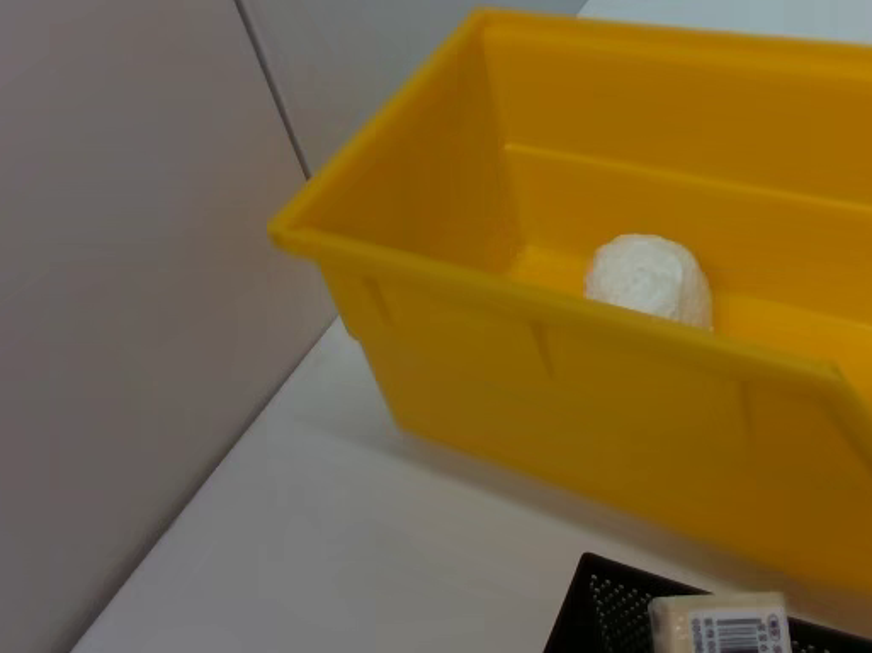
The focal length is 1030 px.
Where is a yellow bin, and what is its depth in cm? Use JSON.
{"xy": [821, 436], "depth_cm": 27.3}
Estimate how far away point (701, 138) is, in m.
0.389
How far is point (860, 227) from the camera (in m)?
0.376
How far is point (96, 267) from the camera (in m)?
0.349
